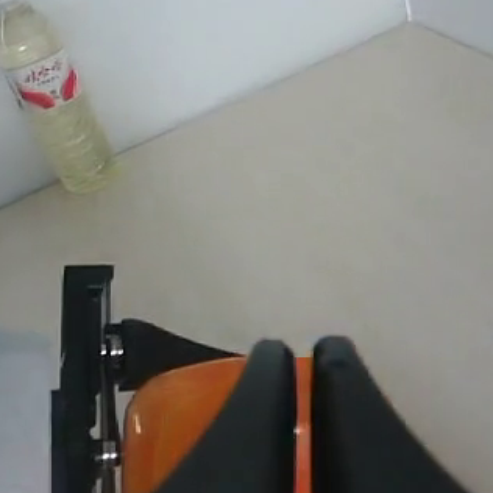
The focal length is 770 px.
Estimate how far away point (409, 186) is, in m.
0.709
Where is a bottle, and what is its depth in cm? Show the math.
Position in the image: (30, 52)
Opposite edges: (16, 96), (72, 68)
Apparent size = sqrt((72 - 16)**2 + (96 - 68)**2) = 63 px
Actual size ~ 5.9 cm
Distance = focal length * actual size / apparent size = 770 * 5.9 / 63 = 72.1 cm
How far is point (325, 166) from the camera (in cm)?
77.7
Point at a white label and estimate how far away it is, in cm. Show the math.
Position in the image: (44, 86)
Opposite edges: (16, 94), (74, 72)
Apparent size = sqrt((74 - 16)**2 + (94 - 72)**2) = 62 px
Actual size ~ 5.8 cm
Distance = focal length * actual size / apparent size = 770 * 5.8 / 62 = 72.0 cm
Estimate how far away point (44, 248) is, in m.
0.777
